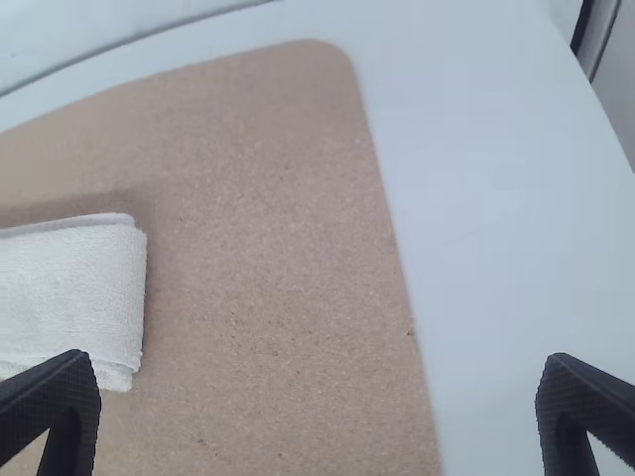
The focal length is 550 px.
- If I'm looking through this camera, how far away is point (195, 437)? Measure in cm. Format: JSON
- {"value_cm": 29.0}
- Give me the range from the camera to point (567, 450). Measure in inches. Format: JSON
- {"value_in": 3.3}
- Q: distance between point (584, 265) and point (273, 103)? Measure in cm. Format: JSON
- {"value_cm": 23.7}
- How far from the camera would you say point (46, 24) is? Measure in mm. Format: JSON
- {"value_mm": 415}
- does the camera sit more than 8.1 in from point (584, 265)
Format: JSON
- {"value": true}
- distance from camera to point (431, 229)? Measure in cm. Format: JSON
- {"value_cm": 32.5}
